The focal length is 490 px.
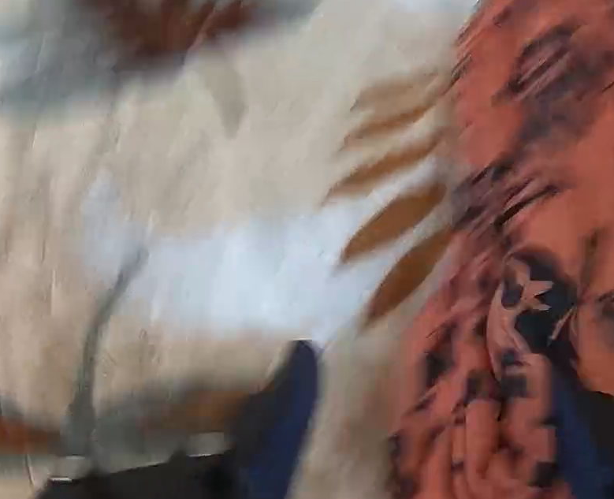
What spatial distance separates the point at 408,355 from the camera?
0.138 meters

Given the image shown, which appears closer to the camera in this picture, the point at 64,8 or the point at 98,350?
the point at 98,350

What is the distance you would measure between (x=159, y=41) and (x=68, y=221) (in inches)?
3.15

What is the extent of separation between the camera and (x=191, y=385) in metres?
0.129

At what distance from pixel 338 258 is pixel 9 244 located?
10.8 centimetres

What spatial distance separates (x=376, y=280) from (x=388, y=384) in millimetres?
33

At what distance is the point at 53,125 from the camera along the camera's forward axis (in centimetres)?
15.2

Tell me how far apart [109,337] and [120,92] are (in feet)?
0.283

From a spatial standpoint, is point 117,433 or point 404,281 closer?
point 117,433

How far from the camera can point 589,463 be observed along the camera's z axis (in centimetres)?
7.2

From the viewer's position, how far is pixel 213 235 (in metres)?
0.147

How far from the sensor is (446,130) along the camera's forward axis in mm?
184

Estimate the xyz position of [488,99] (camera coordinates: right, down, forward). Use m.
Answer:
(0.066, -0.057, 0.166)

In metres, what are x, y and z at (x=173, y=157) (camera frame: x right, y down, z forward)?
(-0.046, -0.030, 0.156)

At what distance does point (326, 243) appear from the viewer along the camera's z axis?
15.2cm

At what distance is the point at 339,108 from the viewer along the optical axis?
17.7 centimetres

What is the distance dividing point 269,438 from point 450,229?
0.346 ft

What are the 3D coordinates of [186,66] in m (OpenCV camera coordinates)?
(-0.048, -0.067, 0.171)

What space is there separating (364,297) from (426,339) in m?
0.023

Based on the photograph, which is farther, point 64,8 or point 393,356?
point 64,8

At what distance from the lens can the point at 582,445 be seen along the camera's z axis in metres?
0.076
